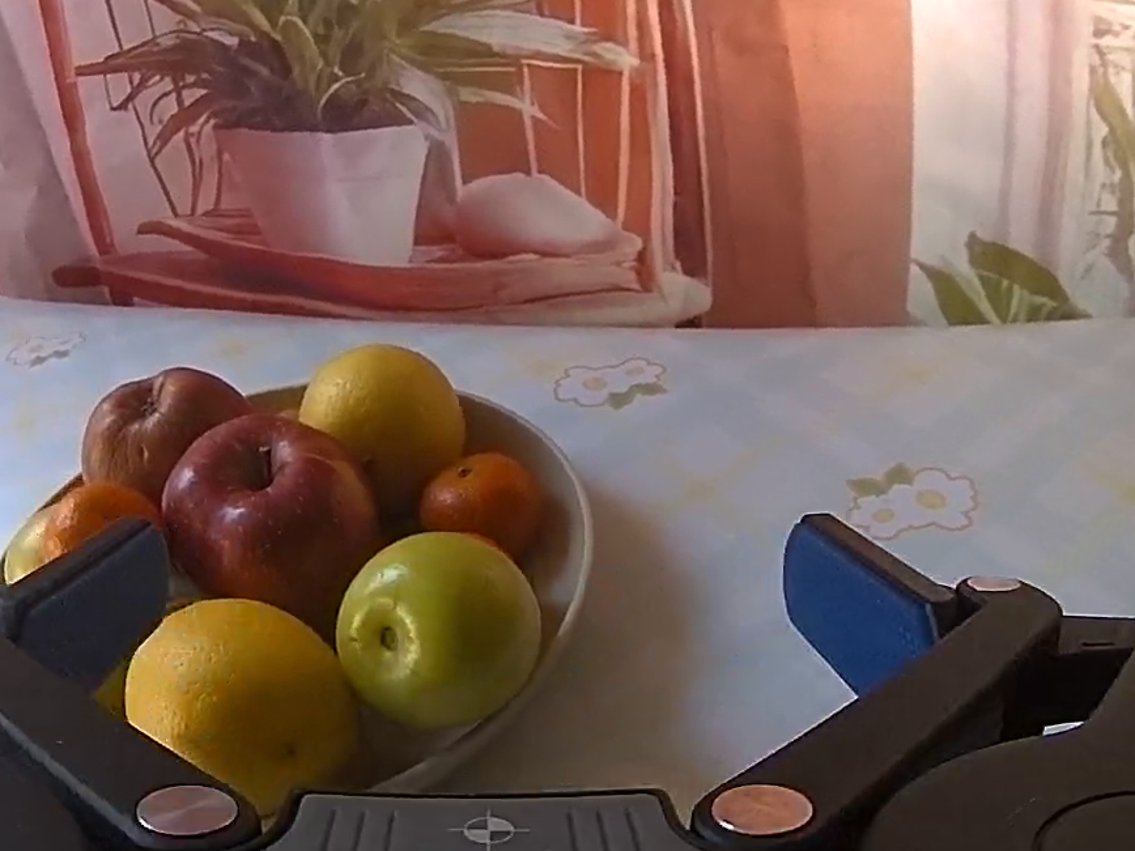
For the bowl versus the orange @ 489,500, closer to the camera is the bowl.
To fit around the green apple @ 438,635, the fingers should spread 1.9 inches.
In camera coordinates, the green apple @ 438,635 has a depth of 8.2 inches.
